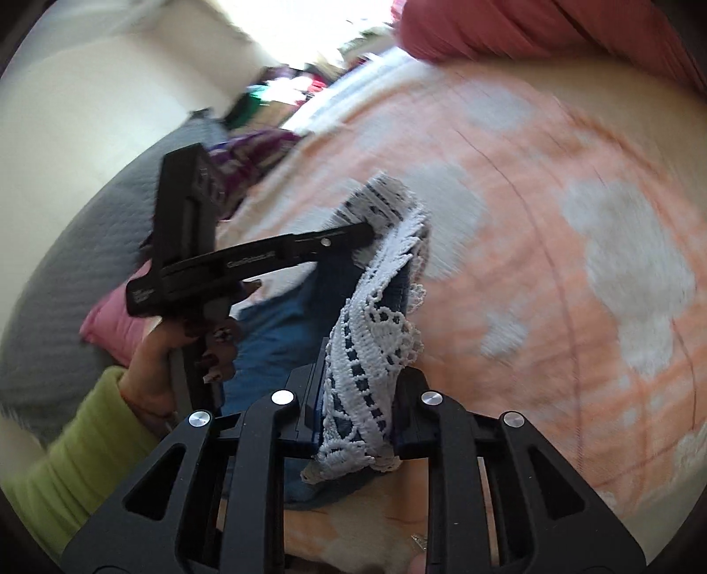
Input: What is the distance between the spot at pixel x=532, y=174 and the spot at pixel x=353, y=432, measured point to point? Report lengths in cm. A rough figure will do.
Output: 24
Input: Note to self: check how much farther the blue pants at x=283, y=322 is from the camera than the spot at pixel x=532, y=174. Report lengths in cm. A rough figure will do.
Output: 9
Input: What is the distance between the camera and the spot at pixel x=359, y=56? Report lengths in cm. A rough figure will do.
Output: 191
